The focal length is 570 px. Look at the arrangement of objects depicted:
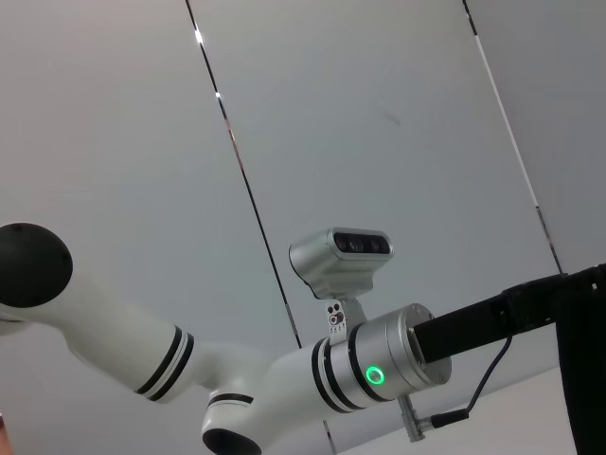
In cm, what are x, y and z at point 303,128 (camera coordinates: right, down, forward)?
(-0.9, -15.4, 88.3)

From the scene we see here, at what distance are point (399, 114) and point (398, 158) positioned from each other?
69 millimetres

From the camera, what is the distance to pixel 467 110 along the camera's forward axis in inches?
35.44

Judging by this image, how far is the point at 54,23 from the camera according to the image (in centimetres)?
85.9

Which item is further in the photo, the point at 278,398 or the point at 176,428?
the point at 176,428

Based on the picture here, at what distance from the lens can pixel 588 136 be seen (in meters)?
0.781

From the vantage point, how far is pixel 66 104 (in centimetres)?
85.5

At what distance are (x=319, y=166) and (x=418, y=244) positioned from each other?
195mm

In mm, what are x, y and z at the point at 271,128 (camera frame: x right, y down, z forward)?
(-58, -154, 879)

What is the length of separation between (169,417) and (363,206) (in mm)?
423

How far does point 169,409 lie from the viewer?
0.836m

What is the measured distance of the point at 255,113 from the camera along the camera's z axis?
2.880ft

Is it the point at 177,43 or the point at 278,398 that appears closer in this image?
the point at 278,398

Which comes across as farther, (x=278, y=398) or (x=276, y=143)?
(x=276, y=143)

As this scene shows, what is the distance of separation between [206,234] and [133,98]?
232 mm

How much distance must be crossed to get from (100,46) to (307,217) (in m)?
0.400

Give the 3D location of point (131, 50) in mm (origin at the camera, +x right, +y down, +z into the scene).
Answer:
(-268, -267, 868)

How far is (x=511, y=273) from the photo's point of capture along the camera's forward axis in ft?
2.948

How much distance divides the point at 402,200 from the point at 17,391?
62.6 cm

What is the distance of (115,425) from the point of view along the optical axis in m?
0.828

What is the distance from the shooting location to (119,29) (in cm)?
86.8
